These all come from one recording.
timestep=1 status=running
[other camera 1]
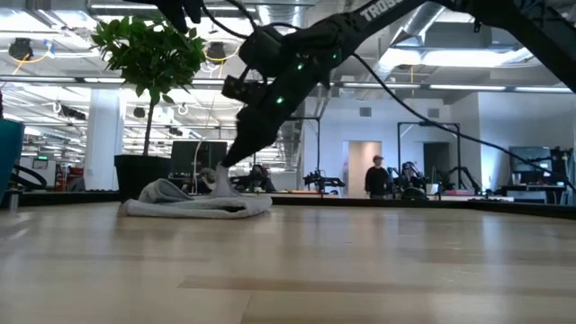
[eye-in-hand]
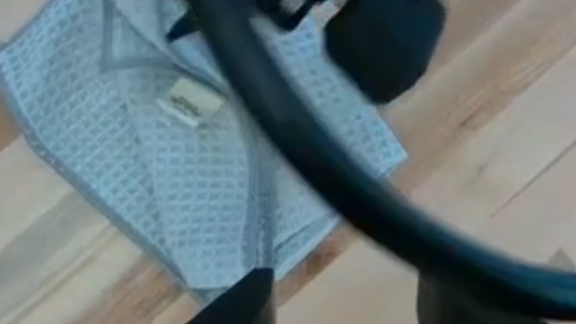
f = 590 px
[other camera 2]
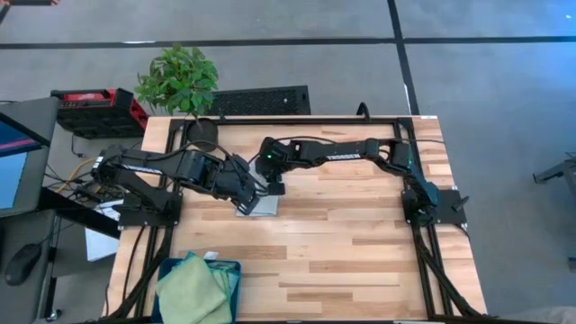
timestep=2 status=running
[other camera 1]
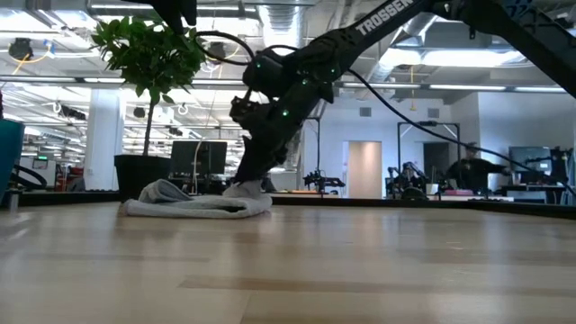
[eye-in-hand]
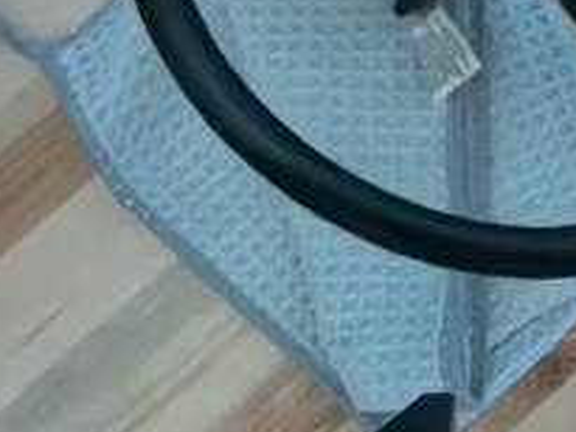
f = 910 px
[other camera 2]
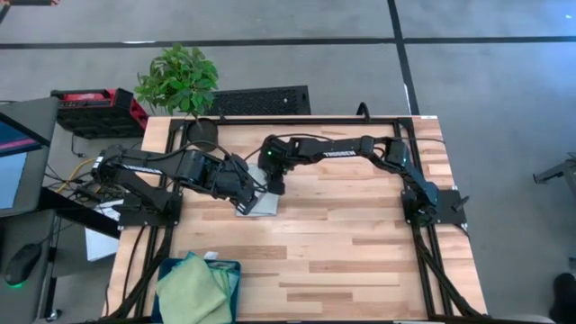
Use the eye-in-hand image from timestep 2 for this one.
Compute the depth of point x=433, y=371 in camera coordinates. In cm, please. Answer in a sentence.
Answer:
The camera is 32 cm from point x=433, y=371.
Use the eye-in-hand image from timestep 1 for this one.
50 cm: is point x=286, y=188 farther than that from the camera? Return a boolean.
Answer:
False
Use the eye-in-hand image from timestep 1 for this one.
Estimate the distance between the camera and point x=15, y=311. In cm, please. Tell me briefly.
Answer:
33 cm, roughly.
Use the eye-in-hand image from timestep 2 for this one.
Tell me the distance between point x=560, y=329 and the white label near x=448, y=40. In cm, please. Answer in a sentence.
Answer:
I get 12 cm.
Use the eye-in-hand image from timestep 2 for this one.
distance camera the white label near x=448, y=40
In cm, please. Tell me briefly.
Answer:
Around 34 cm.
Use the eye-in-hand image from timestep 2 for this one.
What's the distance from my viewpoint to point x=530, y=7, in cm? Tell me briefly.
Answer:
Approximately 34 cm.
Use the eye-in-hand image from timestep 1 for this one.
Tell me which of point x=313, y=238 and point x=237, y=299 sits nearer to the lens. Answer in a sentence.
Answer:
Point x=237, y=299 is in front.
